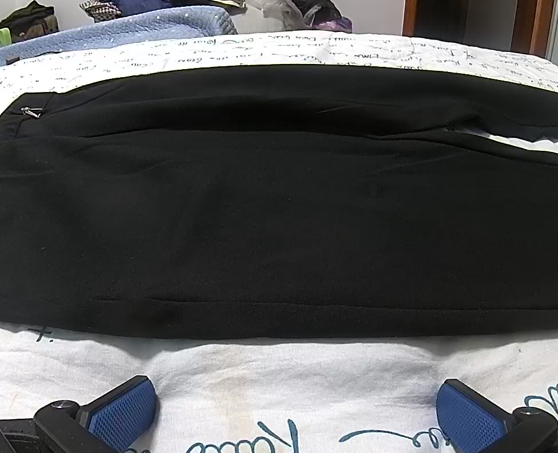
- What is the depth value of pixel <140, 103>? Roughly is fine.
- roughly 33 cm
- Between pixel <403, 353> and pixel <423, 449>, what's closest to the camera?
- pixel <423, 449>
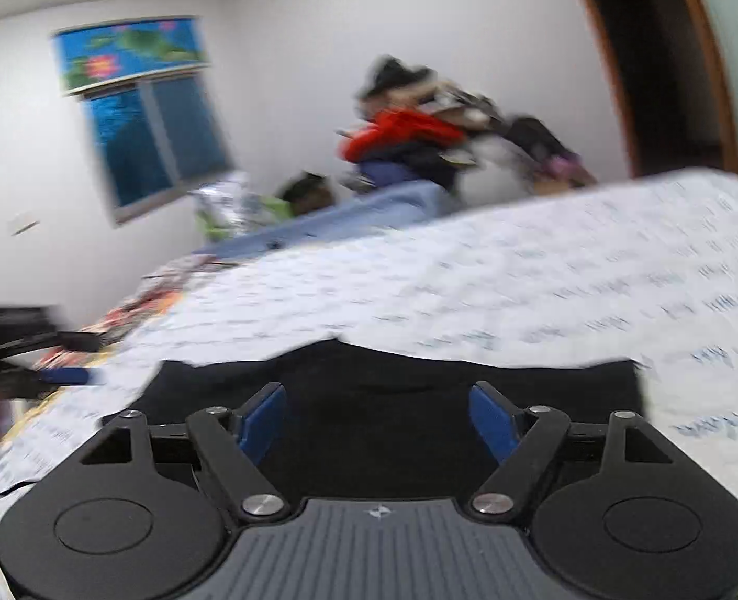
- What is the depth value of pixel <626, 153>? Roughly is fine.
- roughly 186 cm
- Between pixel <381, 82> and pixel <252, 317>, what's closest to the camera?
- pixel <252, 317>
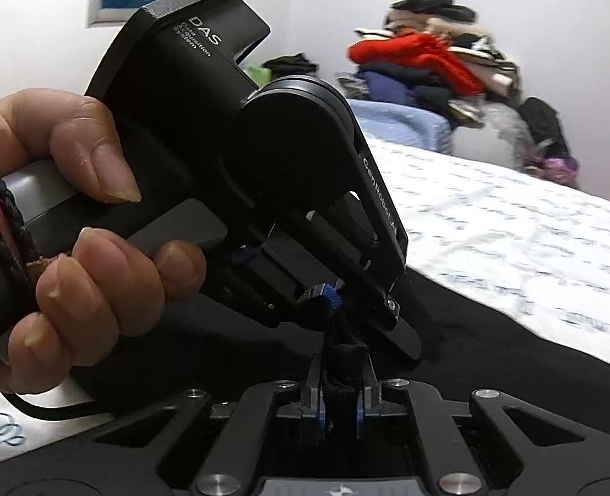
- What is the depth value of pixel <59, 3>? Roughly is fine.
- roughly 164 cm
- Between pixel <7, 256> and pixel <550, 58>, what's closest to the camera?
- pixel <7, 256>
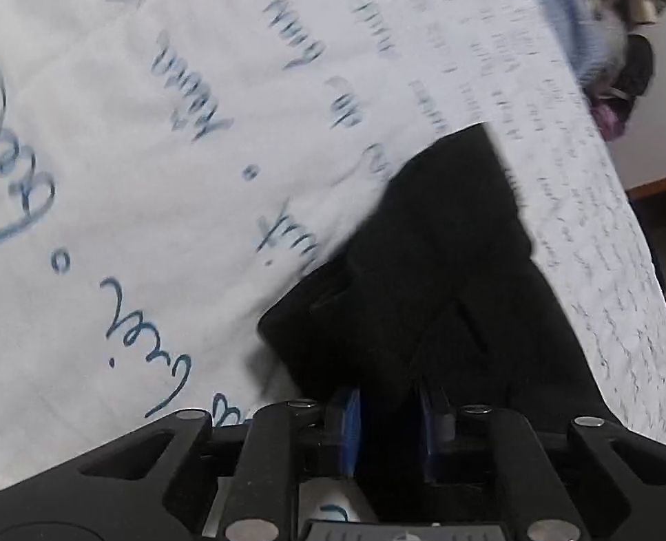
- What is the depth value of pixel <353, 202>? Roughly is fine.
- roughly 22 cm
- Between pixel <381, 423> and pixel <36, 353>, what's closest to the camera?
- pixel <36, 353>
